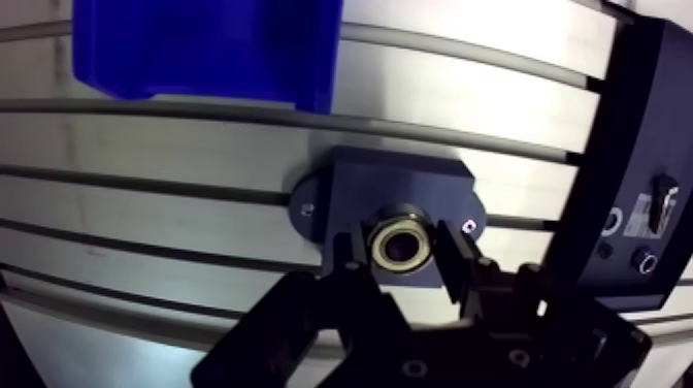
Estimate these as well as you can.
What is the distance between the camera and the surface at (292, 365)?
[1] 65mm [2] 19mm [3] 118mm [4] 35mm
=> [3] 118mm
How far into the scene is the dark grey flanged housing at (387, 186), counting from the camera?
[1] 101mm [2] 200mm [3] 51mm
=> [2] 200mm
What's the front-to-back distance from the surface at (292, 67) to the surface at (118, 157), relative to the camera?
[1] 67mm [2] 46mm
=> [2] 46mm
Is the surface at (347, 172) more than 400mm from where the picture was taken?
[1] No [2] Yes
=> [1] No
What's the z-distance of the surface at (318, 198) from the camera?
[1] 133mm [2] 220mm
=> [2] 220mm
How far into the scene is the surface at (320, 85), counting from the camera?
[1] 136mm [2] 268mm [3] 69mm [4] 35mm
=> [1] 136mm
How far does the surface at (250, 180) lie from the point of view of this shot?
[1] 227mm [2] 129mm
=> [1] 227mm
